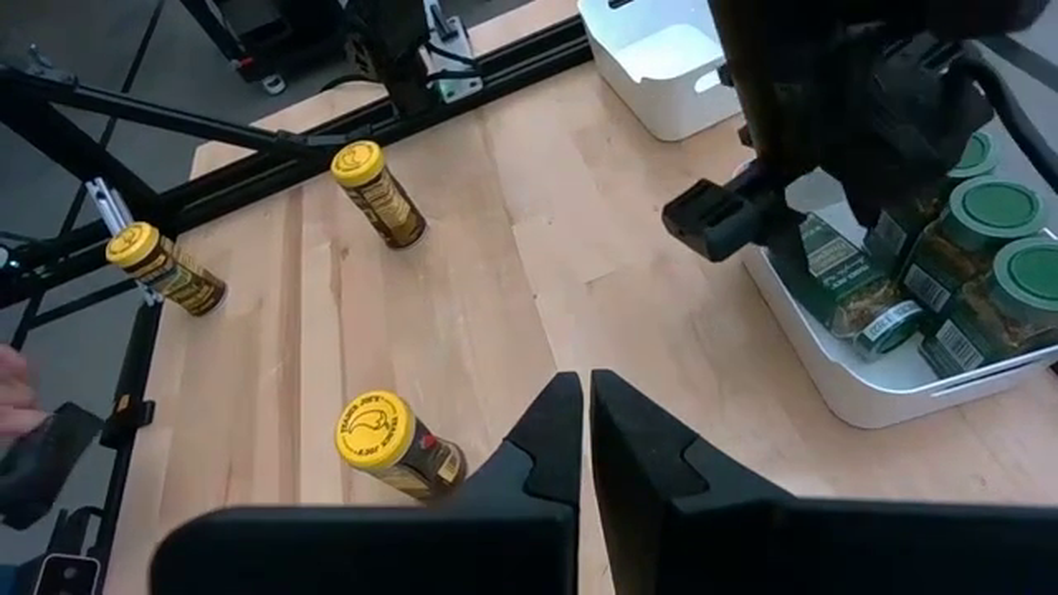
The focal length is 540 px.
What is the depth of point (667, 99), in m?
0.490
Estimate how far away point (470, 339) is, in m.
0.474
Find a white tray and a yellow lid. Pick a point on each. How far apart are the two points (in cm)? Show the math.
White tray: at (880, 394), depth ≈ 29.1 cm
Yellow lid: at (376, 423), depth ≈ 32.9 cm
Gap across the image ≈ 28.9 cm
Depth gap = 32.9 - 29.1 = 3.8 cm
Straight-line distance = sqrt(gap across the image^2 + depth gap^2) = sqrt(28.9^2 + 3.8^2) = 29.1 cm
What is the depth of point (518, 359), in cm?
44.9
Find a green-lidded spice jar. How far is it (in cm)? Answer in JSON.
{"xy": [1000, 324], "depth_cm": 27.7}
